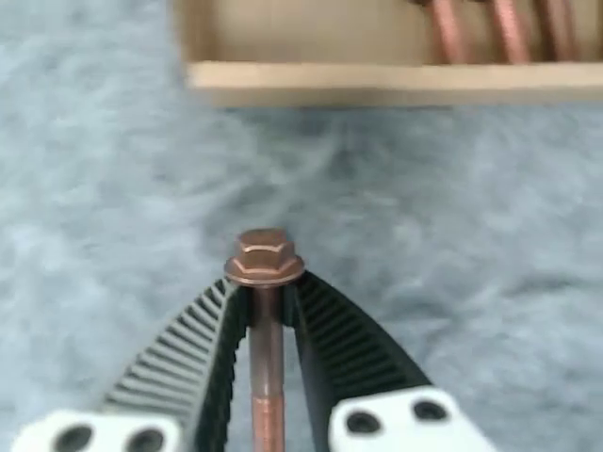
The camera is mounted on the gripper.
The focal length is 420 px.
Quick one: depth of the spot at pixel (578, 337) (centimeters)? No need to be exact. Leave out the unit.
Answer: 15
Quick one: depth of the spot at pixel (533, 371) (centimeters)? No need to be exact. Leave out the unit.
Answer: 15
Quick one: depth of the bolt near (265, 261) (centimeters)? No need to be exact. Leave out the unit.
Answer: 11
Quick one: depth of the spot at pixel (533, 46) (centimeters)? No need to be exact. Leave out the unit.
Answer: 14
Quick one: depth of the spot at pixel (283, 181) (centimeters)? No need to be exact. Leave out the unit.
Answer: 15
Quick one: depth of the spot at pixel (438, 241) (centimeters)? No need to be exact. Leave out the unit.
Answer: 15
